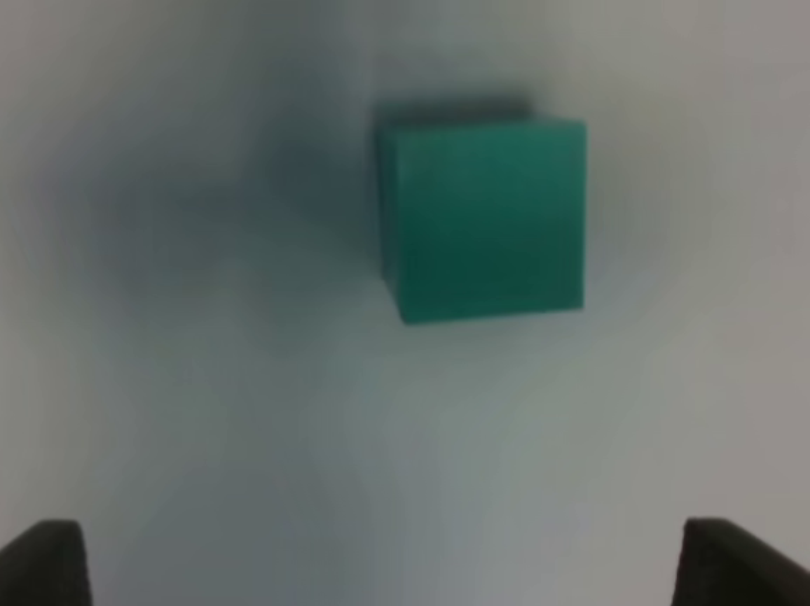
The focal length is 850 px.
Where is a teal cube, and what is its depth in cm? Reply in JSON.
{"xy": [481, 195], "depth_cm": 16.5}
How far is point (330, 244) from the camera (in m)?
0.180
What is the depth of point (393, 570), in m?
0.204
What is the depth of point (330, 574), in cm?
20.3
